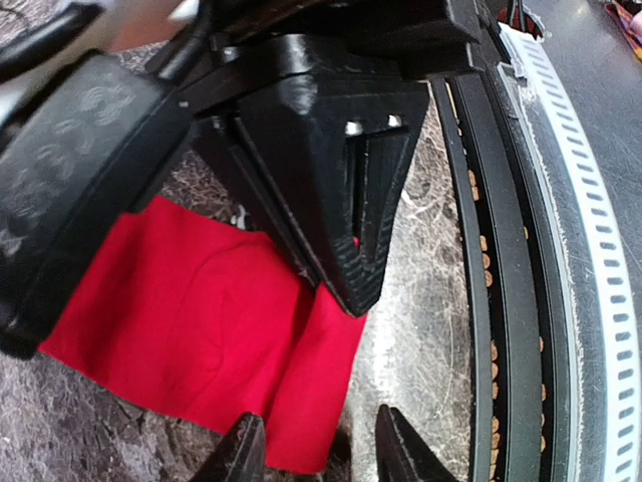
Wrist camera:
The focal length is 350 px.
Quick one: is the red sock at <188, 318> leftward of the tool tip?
yes
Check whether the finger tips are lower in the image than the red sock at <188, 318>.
yes
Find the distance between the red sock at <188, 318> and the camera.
approx. 0.116 metres
